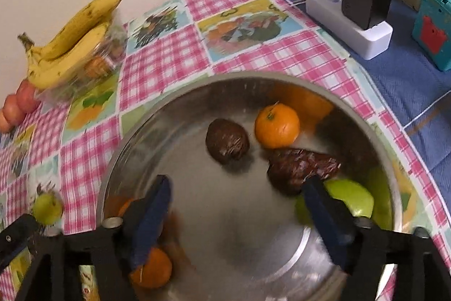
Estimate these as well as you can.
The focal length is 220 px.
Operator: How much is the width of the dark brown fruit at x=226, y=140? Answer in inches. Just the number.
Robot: 1.3
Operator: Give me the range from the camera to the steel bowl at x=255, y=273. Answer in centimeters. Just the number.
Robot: 13.7
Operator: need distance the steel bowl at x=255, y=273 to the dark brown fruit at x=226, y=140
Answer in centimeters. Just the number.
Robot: 10.7
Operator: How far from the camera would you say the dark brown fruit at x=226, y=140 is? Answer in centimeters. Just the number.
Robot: 16.7
